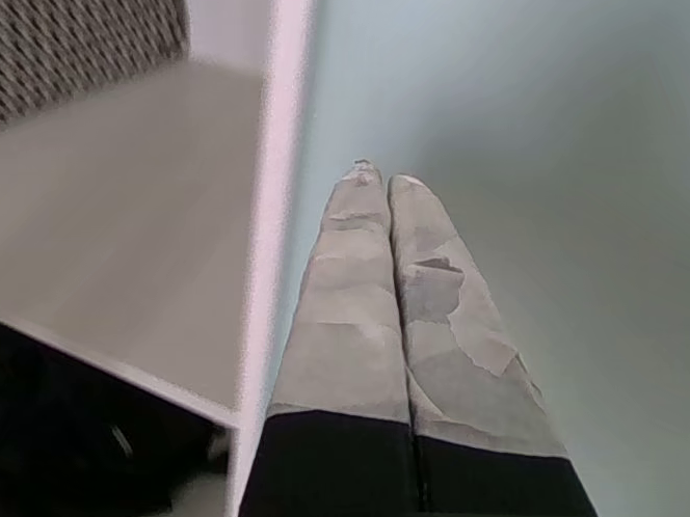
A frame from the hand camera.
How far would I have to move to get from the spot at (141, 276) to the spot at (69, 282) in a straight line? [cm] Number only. 5.8
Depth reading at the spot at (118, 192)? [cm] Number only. 63.0
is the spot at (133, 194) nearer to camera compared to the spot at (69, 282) no
